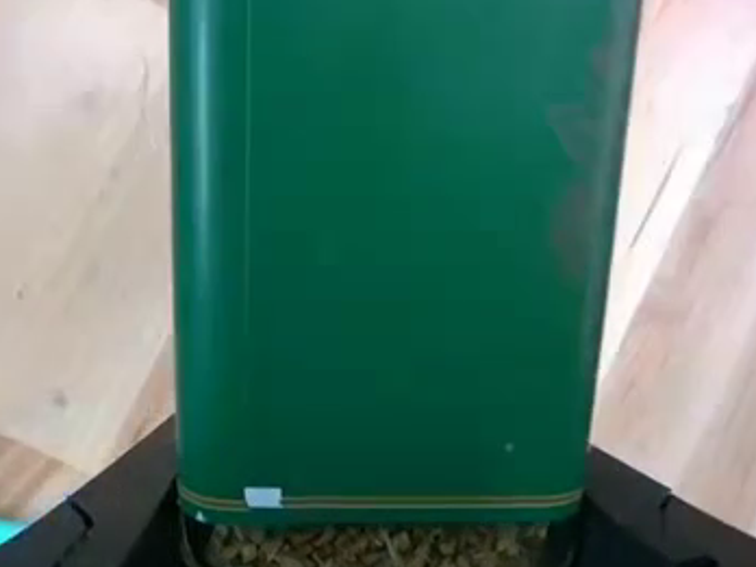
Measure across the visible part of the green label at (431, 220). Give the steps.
True size ≈ 3.9 cm
Opposite edges: (177, 220), (611, 220)
Size in pixels = 611 − 177 = 434 px
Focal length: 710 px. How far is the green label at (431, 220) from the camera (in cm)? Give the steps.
Distance = focal length × true size ÷ size in pixels = 710 × 3.9 ÷ 434 = 6.4 cm
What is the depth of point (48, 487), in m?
0.200
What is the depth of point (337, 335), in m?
0.064
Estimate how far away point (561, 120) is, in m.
0.060
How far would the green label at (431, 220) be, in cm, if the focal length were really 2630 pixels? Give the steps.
Distance = focal length × true size ÷ size in pixels = 2630 × 3.9 ÷ 434 = 23.6 cm
